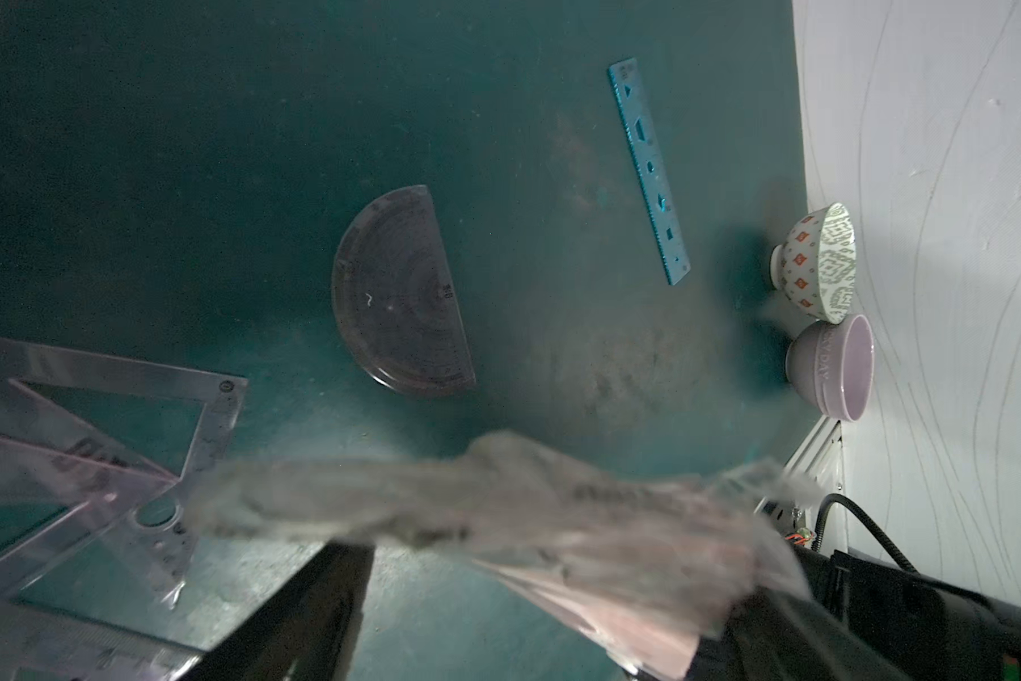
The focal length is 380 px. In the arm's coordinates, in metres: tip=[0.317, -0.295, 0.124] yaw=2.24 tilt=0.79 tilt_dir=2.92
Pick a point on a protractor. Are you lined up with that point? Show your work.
Protractor: at (400, 294)
Going straight down, the gripper lands at: (398, 444)
Gap right in the image ~ 0.002 m
Gap up in the image ~ 0.066 m
Image right, in the arm's axes = (cos(yaw), sin(yaw)) = (cos(2.24), sin(2.24)) = (-0.620, 0.784)
Image up, in the arm's axes = (-sin(yaw), cos(yaw)) = (-0.784, -0.620)
Move = gap right * image right + gap up * image up = 0.002 * (-0.620, 0.784) + 0.066 * (-0.784, -0.620) = (-0.053, -0.039) m
Goal = tip + move = (0.317, -0.295) + (-0.053, -0.039) = (0.264, -0.334) m
Distance to move = sqrt((-0.053)**2 + (-0.039)**2) = 0.066 m
Lined up (within 0.02 m)? 0.066 >= 0.02, so no
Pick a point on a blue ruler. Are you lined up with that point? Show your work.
Blue ruler: at (648, 170)
Going straight down, the gripper lands at: (398, 444)
Gap right in the image ~ 0.186 m
Gap up in the image ~ 0.163 m
Image right, in the arm's axes = (cos(yaw), sin(yaw)) = (cos(2.24), sin(2.24)) = (-0.620, 0.784)
Image up, in the arm's axes = (-sin(yaw), cos(yaw)) = (-0.784, -0.620)
Move = gap right * image right + gap up * image up = 0.186 * (-0.620, 0.784) + 0.163 * (-0.784, -0.620) = (-0.243, 0.045) m
Goal = tip + move = (0.317, -0.295) + (-0.243, 0.045) = (0.074, -0.250) m
Distance to move = sqrt((-0.243)**2 + 0.045**2) = 0.247 m
Lined up (within 0.02 m)? 0.247 >= 0.02, so no
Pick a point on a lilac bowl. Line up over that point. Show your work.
Lilac bowl: at (834, 369)
Going straight down, the gripper lands at: (398, 444)
Gap right in the image ~ 0.431 m
Gap up in the image ~ 0.010 m
Image right, in the arm's axes = (cos(yaw), sin(yaw)) = (cos(2.24), sin(2.24)) = (-0.620, 0.784)
Image up, in the arm's axes = (-sin(yaw), cos(yaw)) = (-0.784, -0.620)
Move = gap right * image right + gap up * image up = 0.431 * (-0.620, 0.784) + 0.010 * (-0.784, -0.620) = (-0.275, 0.332) m
Goal = tip + move = (0.317, -0.295) + (-0.275, 0.332) = (0.042, 0.037) m
Distance to move = sqrt((-0.275)**2 + 0.332**2) = 0.431 m
Lined up before moving (within 0.02 m)? 0.431 >= 0.02, so no
